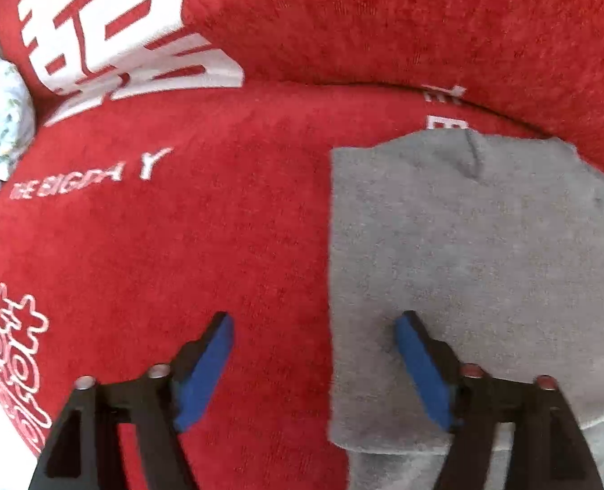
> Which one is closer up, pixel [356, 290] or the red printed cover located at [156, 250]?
Looks like pixel [356, 290].
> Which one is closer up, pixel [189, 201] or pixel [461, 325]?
Looks like pixel [461, 325].
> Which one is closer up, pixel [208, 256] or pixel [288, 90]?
Looks like pixel [208, 256].
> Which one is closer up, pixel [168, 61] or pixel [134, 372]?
Looks like pixel [134, 372].
